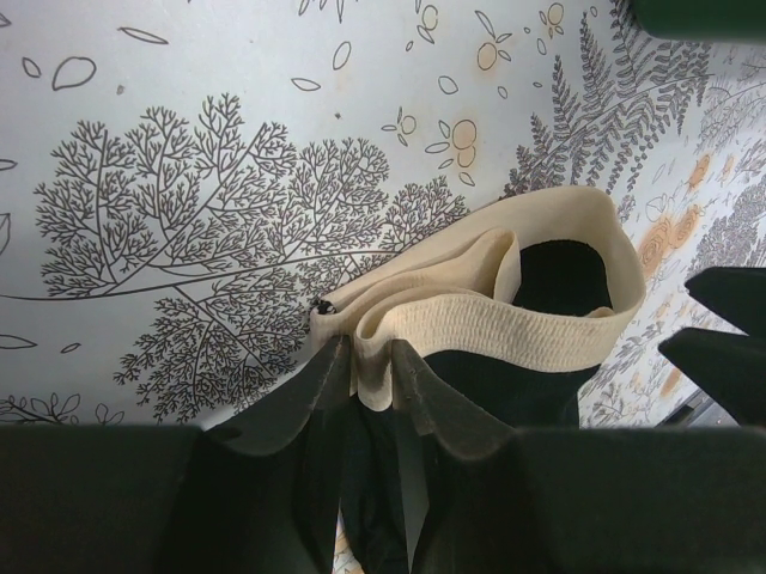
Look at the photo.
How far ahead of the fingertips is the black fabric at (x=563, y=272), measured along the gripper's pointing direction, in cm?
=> 4.6 cm
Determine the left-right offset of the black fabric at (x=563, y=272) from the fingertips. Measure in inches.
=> right 3.1 in
